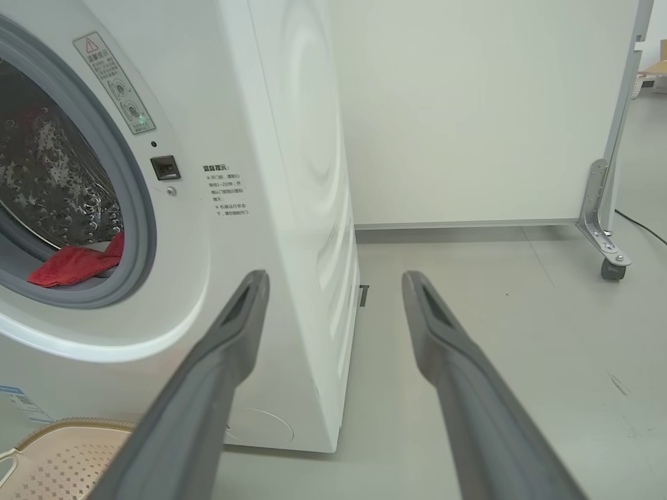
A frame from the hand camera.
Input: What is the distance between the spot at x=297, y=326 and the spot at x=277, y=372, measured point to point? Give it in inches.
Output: 3.4 in
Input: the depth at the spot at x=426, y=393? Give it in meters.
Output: 0.602 m
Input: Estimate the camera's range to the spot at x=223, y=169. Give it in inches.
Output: 10.9 in
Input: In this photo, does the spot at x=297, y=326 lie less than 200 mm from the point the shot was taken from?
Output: No
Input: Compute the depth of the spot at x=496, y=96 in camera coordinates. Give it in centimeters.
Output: 78.8 cm
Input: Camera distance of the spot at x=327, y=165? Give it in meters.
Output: 0.525 m
